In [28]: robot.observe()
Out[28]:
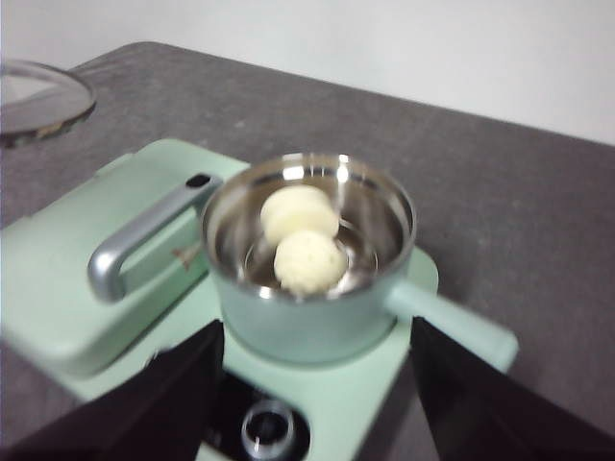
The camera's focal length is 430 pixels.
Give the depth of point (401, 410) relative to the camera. That's 13.9 inches.
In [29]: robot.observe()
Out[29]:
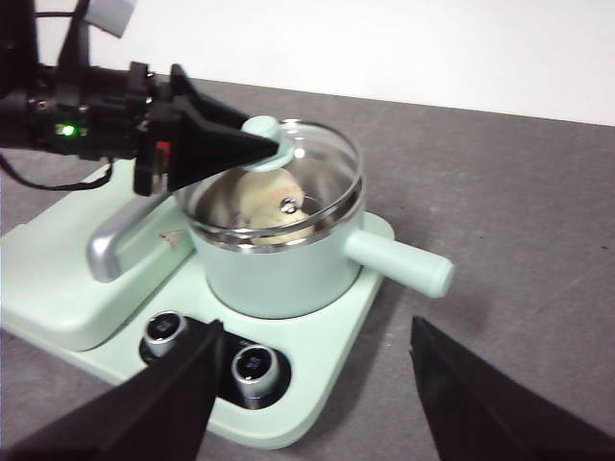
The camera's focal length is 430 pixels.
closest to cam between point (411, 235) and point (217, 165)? Point (217, 165) is nearer the lens.
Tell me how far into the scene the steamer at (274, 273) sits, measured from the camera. I'd estimate 13.0 inches.
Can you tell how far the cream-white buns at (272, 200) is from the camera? 13.6 inches from the camera.
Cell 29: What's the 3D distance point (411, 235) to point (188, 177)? Close to 11.5 inches.
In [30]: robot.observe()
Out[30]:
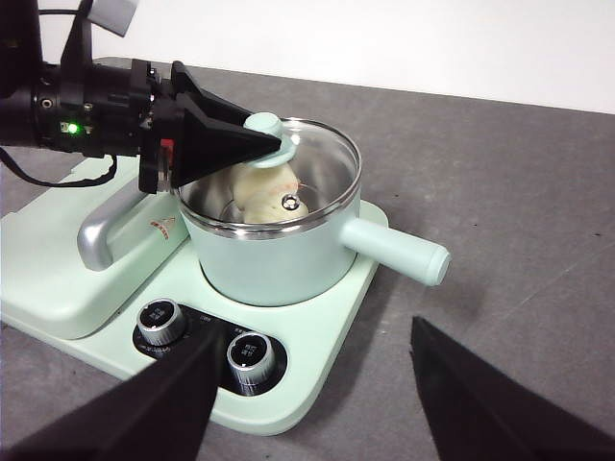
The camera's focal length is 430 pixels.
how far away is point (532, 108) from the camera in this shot About 27.2 inches.
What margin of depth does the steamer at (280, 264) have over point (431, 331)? I'd say 8.9 inches.
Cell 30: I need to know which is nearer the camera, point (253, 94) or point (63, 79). Point (63, 79) sits closer.
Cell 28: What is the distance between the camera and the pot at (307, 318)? It's about 10.7 inches away.
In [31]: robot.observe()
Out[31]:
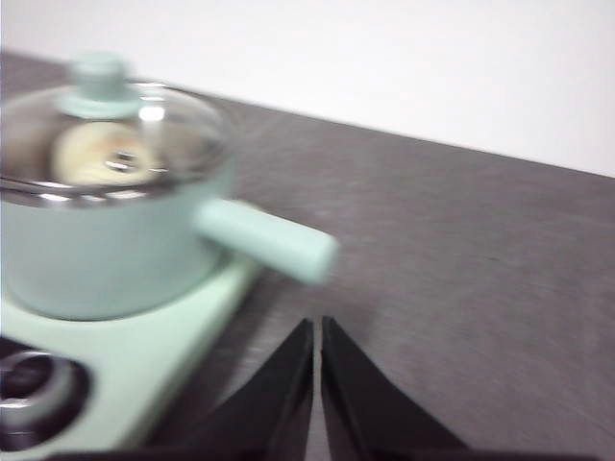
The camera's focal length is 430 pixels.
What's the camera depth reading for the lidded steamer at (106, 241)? The lidded steamer at (106, 241) sits about 9.0 inches away.
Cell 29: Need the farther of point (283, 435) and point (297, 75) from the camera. That would be point (297, 75).
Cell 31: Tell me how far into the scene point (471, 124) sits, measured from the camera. Estimated at 26.5 inches.
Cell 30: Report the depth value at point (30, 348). I'd say 16.5 inches.
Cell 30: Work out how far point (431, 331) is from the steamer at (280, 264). Approximately 9.1 inches.
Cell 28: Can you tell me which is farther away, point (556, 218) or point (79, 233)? Point (556, 218) is farther.
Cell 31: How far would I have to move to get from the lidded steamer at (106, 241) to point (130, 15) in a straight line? Roughly 25.6 inches.
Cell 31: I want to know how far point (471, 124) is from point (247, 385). My estimate is 26.4 inches.
